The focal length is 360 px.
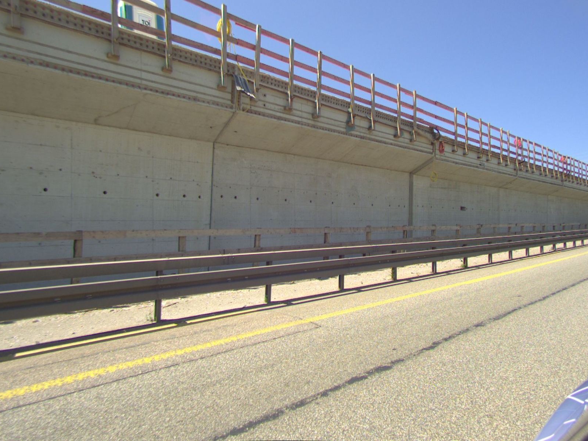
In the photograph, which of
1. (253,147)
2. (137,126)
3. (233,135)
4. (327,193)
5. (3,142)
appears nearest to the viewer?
(3,142)

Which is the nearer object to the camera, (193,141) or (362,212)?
(193,141)

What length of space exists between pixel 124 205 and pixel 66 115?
217 cm

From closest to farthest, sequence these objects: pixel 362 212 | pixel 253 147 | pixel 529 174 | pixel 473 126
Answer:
pixel 253 147
pixel 362 212
pixel 473 126
pixel 529 174

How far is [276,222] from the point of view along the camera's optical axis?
37.6ft

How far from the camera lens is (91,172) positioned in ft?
26.3

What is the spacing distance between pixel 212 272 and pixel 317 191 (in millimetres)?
4691

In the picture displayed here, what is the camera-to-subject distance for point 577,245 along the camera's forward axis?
2092 centimetres

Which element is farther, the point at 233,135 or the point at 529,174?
the point at 529,174

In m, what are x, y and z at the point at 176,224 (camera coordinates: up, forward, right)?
(-0.11, 9.33, -3.01)

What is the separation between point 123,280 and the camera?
843cm

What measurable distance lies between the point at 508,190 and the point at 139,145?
2309cm

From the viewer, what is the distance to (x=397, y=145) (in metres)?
13.9

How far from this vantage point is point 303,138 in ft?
37.2

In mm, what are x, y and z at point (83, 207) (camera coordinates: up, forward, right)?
(280, 7921, -4635)

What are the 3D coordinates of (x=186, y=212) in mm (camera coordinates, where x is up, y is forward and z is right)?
(208, 9498, -2828)

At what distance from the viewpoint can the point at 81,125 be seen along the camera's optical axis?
7.89m

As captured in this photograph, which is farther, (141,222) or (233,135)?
(233,135)

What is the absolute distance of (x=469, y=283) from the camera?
27.9 ft

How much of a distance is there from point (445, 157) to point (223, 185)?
35.3 feet

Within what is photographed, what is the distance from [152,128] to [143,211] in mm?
1950

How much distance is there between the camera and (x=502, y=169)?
20444 millimetres

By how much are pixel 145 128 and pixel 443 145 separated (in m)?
12.6
